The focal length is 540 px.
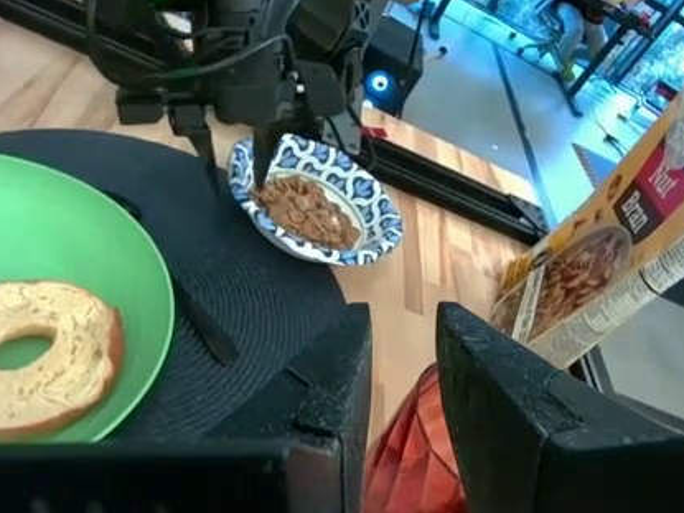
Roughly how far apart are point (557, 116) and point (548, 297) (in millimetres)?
3989

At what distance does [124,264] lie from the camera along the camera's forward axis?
403 mm

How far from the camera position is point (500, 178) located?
0.842m

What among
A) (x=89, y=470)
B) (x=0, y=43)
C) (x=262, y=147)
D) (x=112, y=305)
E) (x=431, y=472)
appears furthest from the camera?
(x=0, y=43)

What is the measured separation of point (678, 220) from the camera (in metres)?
0.410

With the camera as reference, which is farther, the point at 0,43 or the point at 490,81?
the point at 490,81

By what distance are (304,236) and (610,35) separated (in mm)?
4862

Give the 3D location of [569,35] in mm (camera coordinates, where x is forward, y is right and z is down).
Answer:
(4502, 1973, -1914)

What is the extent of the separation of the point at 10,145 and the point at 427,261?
422 mm

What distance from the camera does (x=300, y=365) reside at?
3.10 inches

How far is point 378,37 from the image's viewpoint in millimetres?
2099

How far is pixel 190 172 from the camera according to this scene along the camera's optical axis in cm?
53.7

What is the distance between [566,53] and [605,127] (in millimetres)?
779

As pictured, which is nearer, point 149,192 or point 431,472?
point 431,472

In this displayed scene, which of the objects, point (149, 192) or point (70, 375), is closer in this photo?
point (70, 375)

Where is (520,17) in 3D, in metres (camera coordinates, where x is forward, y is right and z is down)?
(4.530, 1.549, -2.077)

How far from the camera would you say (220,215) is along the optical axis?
20.29 inches

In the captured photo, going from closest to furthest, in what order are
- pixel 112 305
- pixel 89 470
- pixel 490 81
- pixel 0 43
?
pixel 89 470 → pixel 112 305 → pixel 0 43 → pixel 490 81

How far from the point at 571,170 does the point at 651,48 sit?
6.472 ft

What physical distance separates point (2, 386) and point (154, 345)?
0.289 feet

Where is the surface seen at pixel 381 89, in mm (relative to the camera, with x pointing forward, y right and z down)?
(2097, 158, -658)

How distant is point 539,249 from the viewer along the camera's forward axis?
24.67 inches

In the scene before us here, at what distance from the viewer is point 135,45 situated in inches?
24.60
